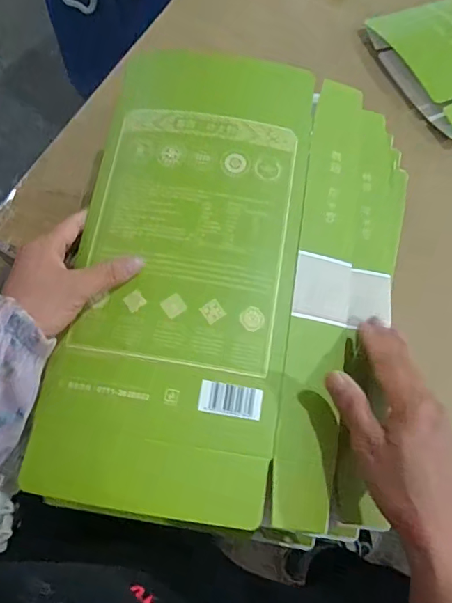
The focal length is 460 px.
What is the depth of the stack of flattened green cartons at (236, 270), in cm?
38.1
